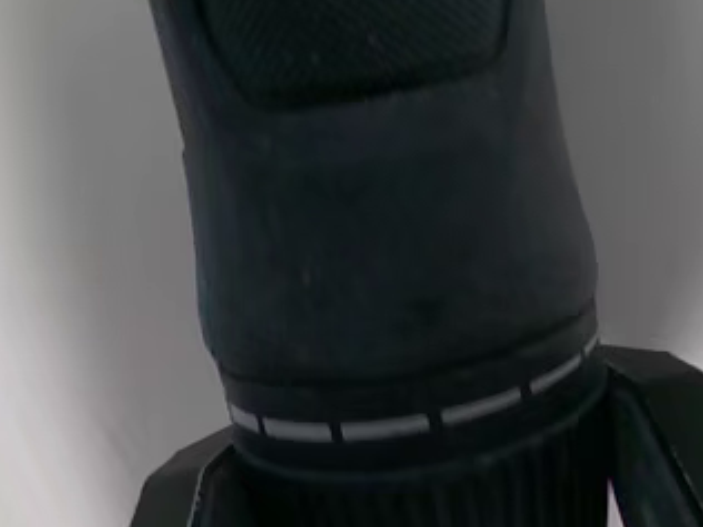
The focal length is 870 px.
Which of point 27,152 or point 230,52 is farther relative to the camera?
point 27,152

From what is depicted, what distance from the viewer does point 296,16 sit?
67 millimetres

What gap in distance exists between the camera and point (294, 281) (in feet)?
0.235

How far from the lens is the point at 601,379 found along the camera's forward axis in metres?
0.081

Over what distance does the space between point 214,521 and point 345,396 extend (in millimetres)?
16

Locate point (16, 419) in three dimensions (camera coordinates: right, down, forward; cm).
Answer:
(-4.7, 2.2, 12.4)

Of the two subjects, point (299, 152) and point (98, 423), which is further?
point (98, 423)

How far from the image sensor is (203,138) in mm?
72

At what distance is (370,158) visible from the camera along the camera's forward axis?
69mm

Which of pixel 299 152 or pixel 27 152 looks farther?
pixel 27 152

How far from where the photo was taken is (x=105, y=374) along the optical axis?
0.117 meters

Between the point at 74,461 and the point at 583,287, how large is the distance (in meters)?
0.080

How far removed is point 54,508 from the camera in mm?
127

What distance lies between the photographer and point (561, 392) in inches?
2.96

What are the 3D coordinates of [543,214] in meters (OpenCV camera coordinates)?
(0.016, -0.004, 0.073)

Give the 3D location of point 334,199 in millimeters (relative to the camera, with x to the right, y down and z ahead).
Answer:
(-1, -5, 70)

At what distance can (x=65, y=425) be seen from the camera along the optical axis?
4.80 inches

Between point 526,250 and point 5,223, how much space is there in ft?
0.239

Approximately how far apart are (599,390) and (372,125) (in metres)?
0.032
